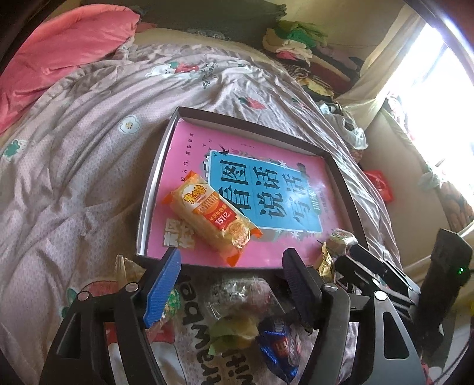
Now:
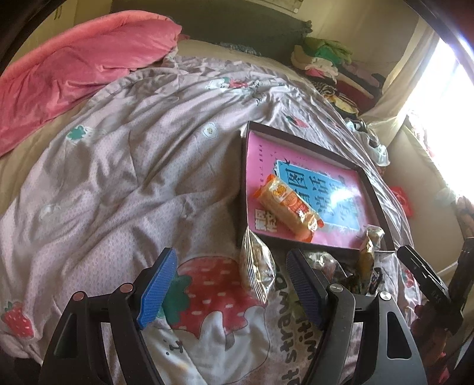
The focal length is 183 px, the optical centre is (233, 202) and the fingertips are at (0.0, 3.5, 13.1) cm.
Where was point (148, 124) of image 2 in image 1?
[69, 128]
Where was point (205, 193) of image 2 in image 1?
[107, 205]
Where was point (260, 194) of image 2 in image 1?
[172, 199]
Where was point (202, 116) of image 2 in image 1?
[128, 108]
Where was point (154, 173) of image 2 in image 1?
[65, 185]
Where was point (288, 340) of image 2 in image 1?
[212, 375]
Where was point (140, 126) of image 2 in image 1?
[64, 130]
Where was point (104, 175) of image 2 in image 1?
[26, 192]
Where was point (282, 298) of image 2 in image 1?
[198, 331]
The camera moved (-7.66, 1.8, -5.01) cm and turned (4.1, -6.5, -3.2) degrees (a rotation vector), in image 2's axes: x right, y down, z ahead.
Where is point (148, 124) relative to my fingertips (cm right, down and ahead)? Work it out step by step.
Match in image 1: (69, 128)
Lens distortion: too large to triangulate
Depth ≈ 25.4 cm
Right of the camera ≈ -13.8 cm
Down from the camera ≈ -12.6 cm
From the fingertips = (right, down, depth) - fingertips = (-13.8, -12.6, 25.4) - (0.0, 3.5, 13.1) = (-13.8, -16.1, 12.3) cm
If I closed now, would that point be between the fingertips? no
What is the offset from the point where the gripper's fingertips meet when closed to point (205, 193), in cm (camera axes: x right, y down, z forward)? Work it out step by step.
Match in image 1: (107, 205)
Lens distortion: too large to triangulate
Depth ≈ 21.8 cm
Right of the camera = (x - centre x) × depth / focal length = (205 - 233) × 21.8 / 183 = -3.3 cm
Down from the camera = (y - centre y) × depth / focal length = (193 - 202) × 21.8 / 183 = -1.1 cm
From the fingertips = (right, down, depth) - fingertips = (-3.3, -1.1, 21.8) - (0.0, 3.5, 13.1) = (-3.3, -4.6, 8.7) cm
If I closed now, would that point be between the fingertips? no
